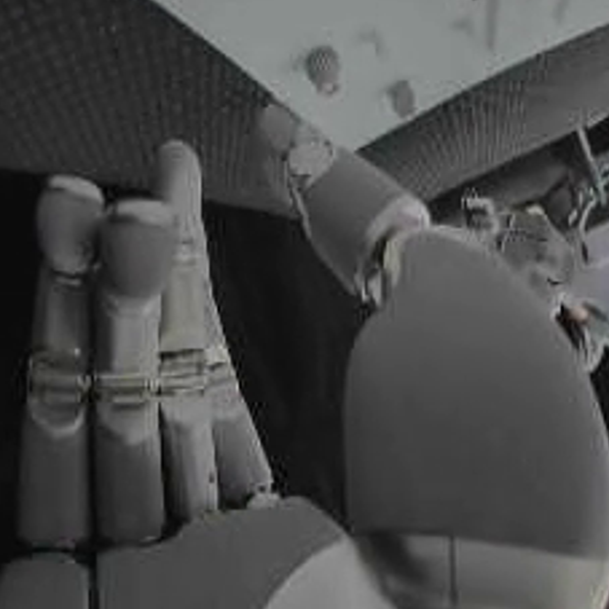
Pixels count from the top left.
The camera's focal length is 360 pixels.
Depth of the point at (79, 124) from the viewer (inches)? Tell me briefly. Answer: About 7.2 in.
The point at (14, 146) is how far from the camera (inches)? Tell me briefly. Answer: 6.6 in, roughly.
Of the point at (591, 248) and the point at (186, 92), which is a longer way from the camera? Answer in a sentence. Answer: That's the point at (591, 248).
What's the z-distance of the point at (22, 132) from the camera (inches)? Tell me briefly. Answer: 6.4 in, roughly.
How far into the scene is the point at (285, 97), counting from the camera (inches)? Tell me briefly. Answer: Approximately 9.4 in.
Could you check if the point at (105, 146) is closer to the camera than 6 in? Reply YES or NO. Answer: NO.
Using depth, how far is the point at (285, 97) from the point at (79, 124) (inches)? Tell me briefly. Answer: Approximately 5.5 in.
